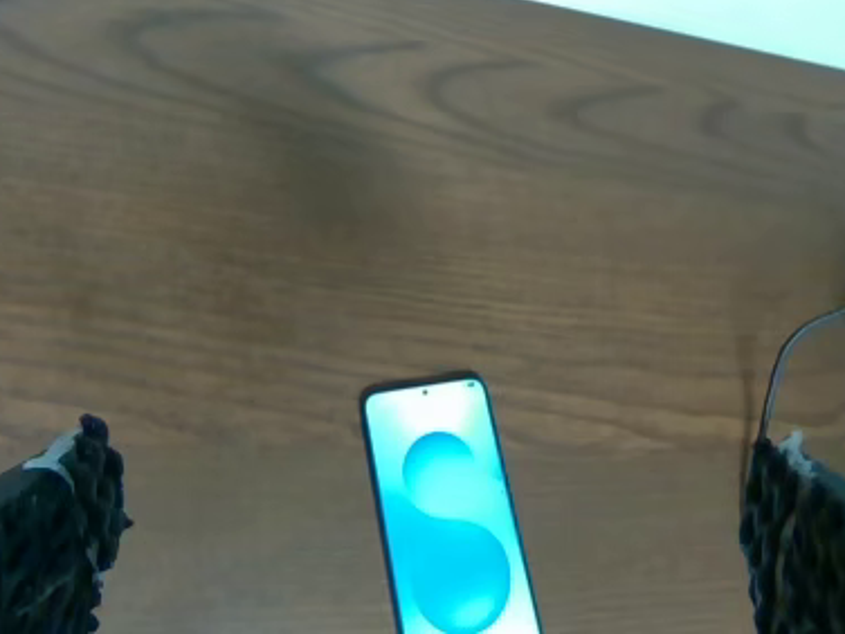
### How far away does the phone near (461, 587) sit from the point where this was shot in millimetres? Answer in JSON.
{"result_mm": 379}

### How far to the left or right of where the gripper is pointing is the phone in millimetres? Answer in JSON. Positive means right.
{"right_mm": 12}

